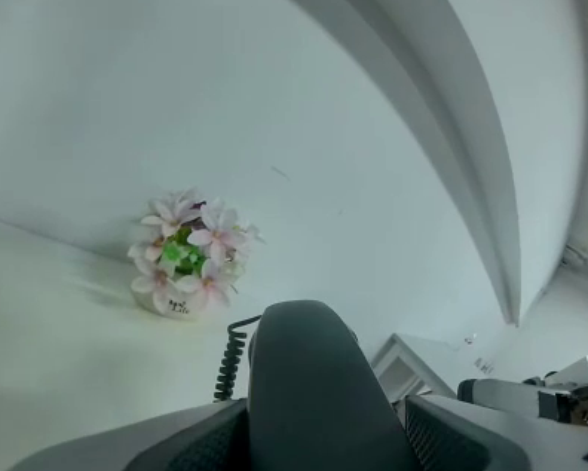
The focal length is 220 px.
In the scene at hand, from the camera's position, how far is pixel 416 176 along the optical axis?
586 mm

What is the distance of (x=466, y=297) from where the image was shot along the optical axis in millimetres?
1076

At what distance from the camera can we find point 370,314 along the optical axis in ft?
2.410

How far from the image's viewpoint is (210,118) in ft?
1.211

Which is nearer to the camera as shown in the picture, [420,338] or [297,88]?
[297,88]

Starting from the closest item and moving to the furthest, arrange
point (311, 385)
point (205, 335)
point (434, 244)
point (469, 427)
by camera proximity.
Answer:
point (469, 427) < point (311, 385) < point (205, 335) < point (434, 244)

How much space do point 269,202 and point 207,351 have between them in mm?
299

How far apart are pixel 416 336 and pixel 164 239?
1.168 metres

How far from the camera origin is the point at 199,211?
0.286m

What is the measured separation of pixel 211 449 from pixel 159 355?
0.253 meters

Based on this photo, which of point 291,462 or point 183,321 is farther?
point 183,321

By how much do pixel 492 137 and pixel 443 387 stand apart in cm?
86.0

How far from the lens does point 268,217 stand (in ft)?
1.560

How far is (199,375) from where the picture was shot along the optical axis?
254 millimetres

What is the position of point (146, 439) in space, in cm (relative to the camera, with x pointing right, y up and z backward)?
(-5.4, -6.5, -5.1)

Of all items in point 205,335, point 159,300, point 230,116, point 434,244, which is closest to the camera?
point 159,300

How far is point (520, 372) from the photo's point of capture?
2.039m

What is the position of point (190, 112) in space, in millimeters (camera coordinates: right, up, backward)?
(-169, 206, -354)

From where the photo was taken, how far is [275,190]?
0.462m

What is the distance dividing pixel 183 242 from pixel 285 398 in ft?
0.761

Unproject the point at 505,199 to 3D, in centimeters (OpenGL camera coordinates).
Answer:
(77.4, 18.1, -64.3)

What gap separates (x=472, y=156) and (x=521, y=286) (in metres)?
1.385

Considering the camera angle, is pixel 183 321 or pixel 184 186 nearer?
pixel 183 321
